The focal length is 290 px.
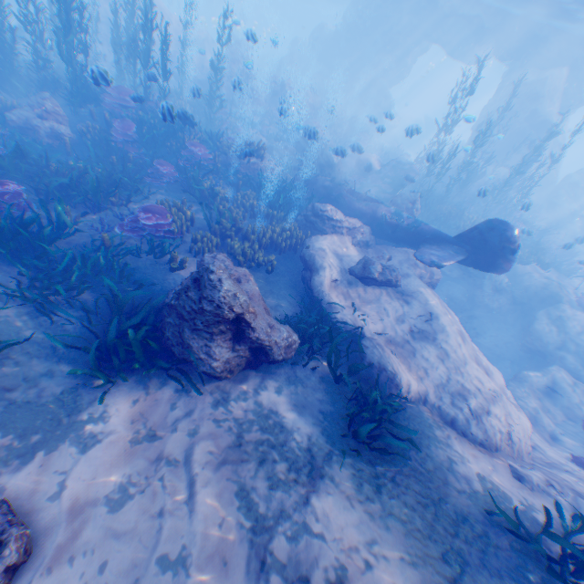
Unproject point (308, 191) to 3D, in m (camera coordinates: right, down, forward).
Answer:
(0.86, -5.13, 14.86)

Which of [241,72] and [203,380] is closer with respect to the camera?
[203,380]

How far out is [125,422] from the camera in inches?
195

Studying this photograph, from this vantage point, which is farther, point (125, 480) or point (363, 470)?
point (363, 470)

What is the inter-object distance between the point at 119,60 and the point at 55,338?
16.7 meters

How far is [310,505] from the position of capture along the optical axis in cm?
407

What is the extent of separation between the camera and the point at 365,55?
3222cm

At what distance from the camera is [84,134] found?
1160cm

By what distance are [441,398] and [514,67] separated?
1333 inches

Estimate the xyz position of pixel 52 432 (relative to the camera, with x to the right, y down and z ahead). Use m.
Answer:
(-3.76, 2.21, 4.59)

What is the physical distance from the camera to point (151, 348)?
19.2 ft

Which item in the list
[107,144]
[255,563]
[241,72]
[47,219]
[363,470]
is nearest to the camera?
[255,563]

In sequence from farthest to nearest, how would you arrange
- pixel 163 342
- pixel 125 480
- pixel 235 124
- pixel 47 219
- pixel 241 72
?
pixel 241 72
pixel 235 124
pixel 47 219
pixel 163 342
pixel 125 480

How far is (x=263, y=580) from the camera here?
3273 millimetres

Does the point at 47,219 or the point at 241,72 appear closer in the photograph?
the point at 47,219

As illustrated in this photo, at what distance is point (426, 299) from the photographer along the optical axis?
9.66 metres

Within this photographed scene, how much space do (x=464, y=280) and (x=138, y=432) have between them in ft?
60.4

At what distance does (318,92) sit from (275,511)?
125ft

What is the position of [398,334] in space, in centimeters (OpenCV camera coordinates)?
(317, 127, 871)

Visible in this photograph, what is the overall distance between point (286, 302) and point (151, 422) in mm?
4759

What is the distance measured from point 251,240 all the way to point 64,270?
16.8 ft

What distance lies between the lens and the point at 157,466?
173 inches

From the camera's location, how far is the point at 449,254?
393 inches
